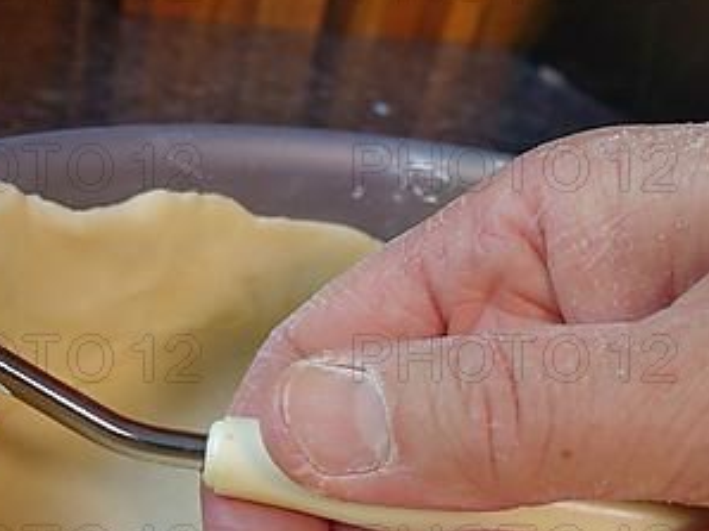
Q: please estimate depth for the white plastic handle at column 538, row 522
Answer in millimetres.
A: 269 mm
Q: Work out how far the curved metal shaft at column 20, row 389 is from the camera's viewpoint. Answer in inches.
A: 11.3 in
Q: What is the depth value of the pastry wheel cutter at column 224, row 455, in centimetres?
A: 26.7 cm
